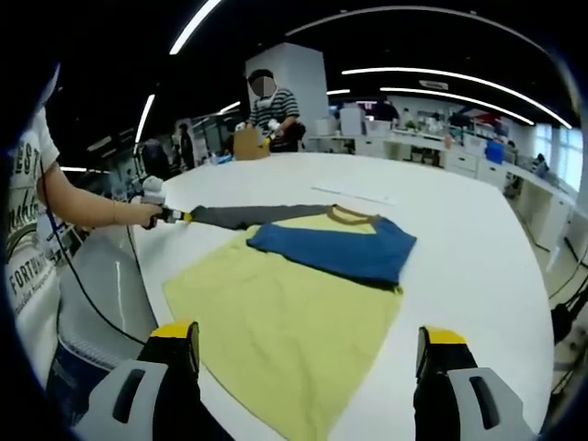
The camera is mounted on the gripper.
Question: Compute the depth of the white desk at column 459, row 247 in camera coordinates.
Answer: In this image, the depth of the white desk at column 459, row 247 is roughly 29.0 centimetres.

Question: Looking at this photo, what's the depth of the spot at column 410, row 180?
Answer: The distance between the lens and the spot at column 410, row 180 is 62.7 centimetres.

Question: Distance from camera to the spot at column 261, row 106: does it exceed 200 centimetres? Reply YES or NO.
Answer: NO

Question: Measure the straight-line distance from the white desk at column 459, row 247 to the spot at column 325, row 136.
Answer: The white desk at column 459, row 247 and the spot at column 325, row 136 are 268.4 centimetres apart.

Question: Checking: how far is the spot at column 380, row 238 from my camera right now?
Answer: The camera is separated from the spot at column 380, row 238 by 35.1 centimetres.

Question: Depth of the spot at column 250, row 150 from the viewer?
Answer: The estimated depth of the spot at column 250, row 150 from the camera is 132.4 centimetres.

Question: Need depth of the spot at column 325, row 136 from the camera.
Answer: The spot at column 325, row 136 has a depth from the camera of 254.5 centimetres.

